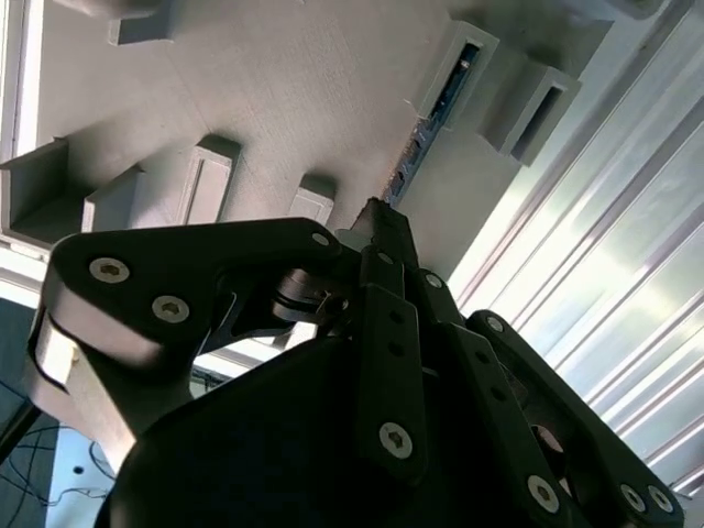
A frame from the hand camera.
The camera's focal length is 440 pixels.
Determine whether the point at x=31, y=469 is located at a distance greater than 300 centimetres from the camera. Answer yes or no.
No

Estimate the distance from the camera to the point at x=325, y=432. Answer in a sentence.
The distance from the camera to the point at x=325, y=432 comes out to 7.0 centimetres.

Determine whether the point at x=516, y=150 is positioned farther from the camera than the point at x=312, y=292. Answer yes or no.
Yes

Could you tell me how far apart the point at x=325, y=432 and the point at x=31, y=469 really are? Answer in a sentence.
Taking depth into account, the point at x=325, y=432 and the point at x=31, y=469 are 200.9 centimetres apart.

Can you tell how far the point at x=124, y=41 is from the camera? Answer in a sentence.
The camera depth at the point at x=124, y=41 is 14.4 centimetres.

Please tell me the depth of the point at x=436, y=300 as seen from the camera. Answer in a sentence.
From where the picture was taken, the point at x=436, y=300 is about 12.1 centimetres away.

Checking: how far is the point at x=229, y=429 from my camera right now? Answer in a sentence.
From the viewpoint of this photo, the point at x=229, y=429 is 6.4 centimetres away.

